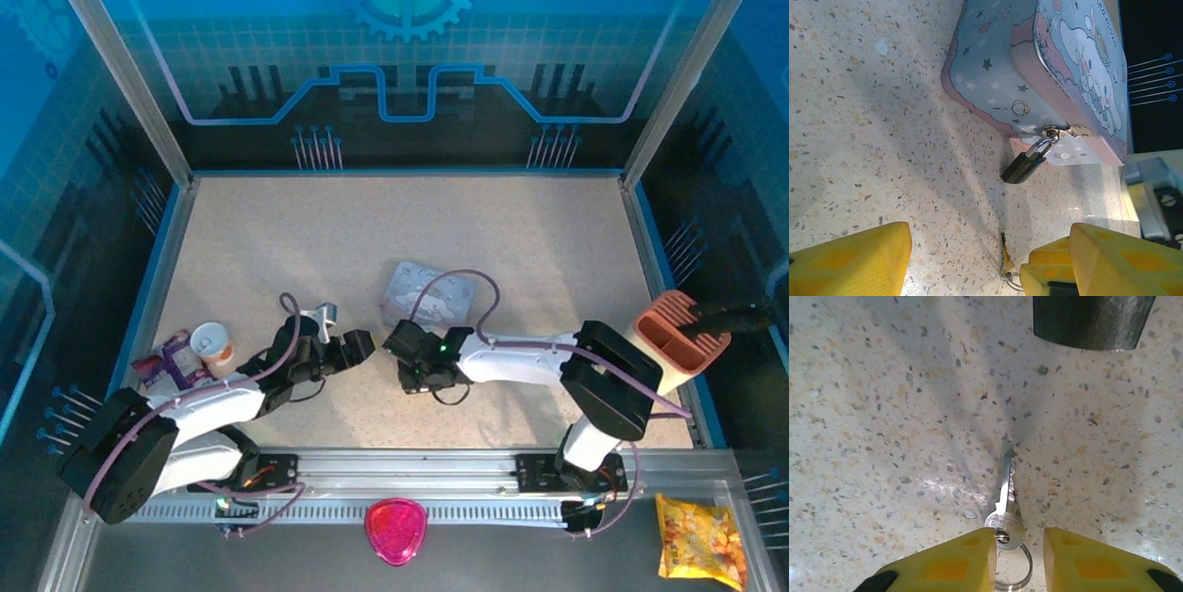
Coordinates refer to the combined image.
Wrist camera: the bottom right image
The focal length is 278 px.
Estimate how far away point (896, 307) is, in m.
0.101
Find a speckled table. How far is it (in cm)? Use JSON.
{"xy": [874, 394], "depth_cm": 11.0}
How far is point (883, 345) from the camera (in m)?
0.105
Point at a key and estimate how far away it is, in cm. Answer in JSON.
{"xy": [1003, 504], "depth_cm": 10.7}
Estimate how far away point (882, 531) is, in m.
0.121
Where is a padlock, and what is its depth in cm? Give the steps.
Location: (1097, 306)
Endpoints: (1033, 309), (1150, 309)
Size in pixels = 1150 - 1033 = 117 px
Real size: about 3.2 cm
Depth = focal length * real size / size in pixels = 278 * 3.2 / 117 = 7.6 cm
